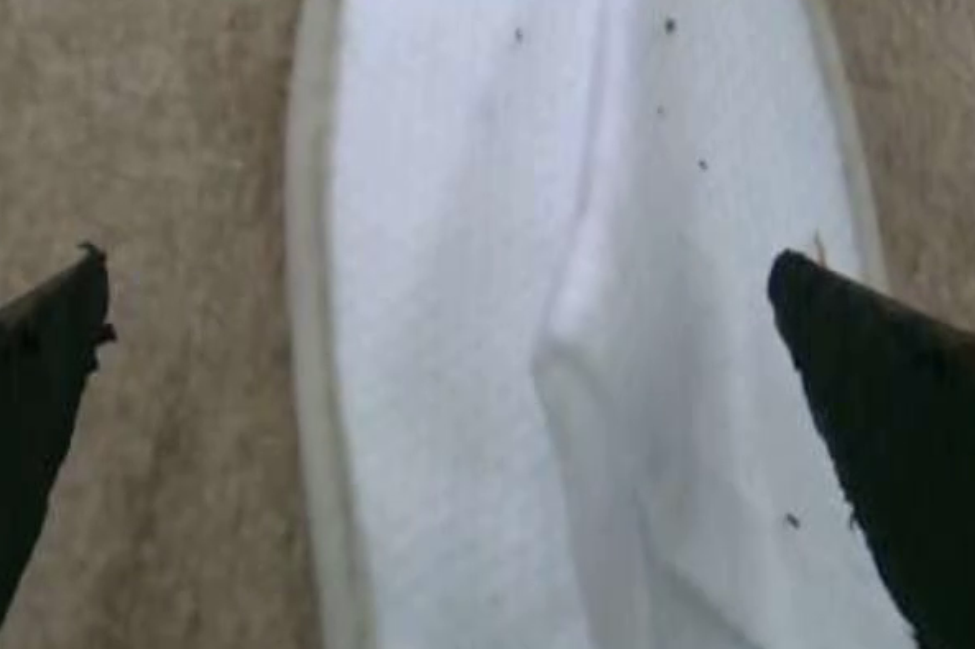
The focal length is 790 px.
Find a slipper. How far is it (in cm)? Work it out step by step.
Pixel: (571, 114)
Edge pixels: (292, 320), (879, 250)
Apparent size = sqrt((879 - 292)^2 + (320 - 250)^2) = 591 px
Physical size ≈ 11.2 cm
Depth = focal length * physical size / apparent size = 790 * 11.2 / 591 = 15.0 cm
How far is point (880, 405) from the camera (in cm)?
10.0
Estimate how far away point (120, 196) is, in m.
0.152
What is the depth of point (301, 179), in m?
0.147
